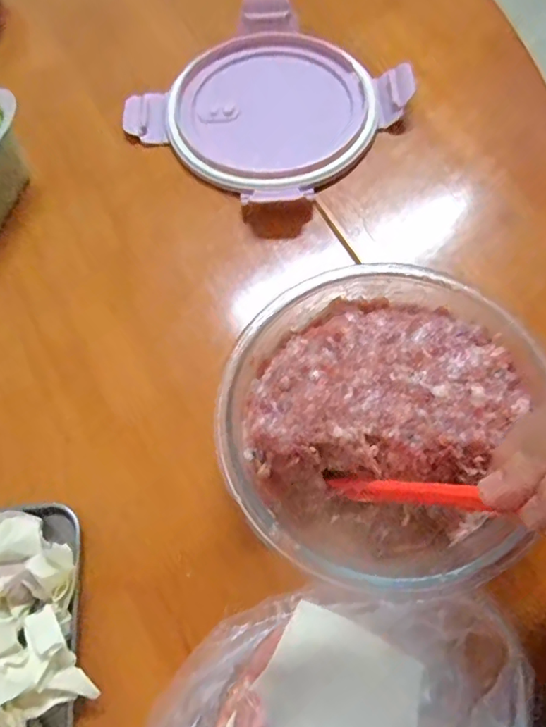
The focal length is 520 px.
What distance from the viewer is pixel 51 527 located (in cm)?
30.2

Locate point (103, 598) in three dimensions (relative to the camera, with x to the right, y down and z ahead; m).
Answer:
(-0.090, 0.126, 0.279)

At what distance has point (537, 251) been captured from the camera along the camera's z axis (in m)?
0.35

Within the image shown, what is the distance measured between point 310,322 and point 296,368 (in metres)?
0.03

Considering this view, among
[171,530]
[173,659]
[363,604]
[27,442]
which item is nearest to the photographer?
[363,604]

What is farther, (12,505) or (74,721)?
(12,505)

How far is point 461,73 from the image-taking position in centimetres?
43.3

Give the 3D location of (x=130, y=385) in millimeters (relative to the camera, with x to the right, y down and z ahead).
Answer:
(-93, 15, 347)

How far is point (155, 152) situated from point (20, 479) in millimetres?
261

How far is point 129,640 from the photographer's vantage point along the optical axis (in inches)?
10.69

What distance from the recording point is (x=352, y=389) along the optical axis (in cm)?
26.4

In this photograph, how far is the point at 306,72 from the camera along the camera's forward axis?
438 mm

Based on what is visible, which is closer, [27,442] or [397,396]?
[397,396]

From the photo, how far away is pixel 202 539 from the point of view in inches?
11.60

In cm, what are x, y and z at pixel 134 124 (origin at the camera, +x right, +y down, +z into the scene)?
(-10.8, -18.8, 42.5)

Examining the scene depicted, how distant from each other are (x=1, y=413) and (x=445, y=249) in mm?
317

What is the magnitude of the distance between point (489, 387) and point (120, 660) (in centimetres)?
23.7

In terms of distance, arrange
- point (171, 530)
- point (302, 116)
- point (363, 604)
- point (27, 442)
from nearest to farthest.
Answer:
point (363, 604) < point (171, 530) < point (27, 442) < point (302, 116)

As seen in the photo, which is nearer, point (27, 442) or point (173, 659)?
point (173, 659)

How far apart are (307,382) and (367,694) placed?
0.14m

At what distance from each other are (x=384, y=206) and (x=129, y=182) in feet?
0.64

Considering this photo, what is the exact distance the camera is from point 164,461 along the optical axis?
31.5 centimetres

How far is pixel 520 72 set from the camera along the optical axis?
42.9cm
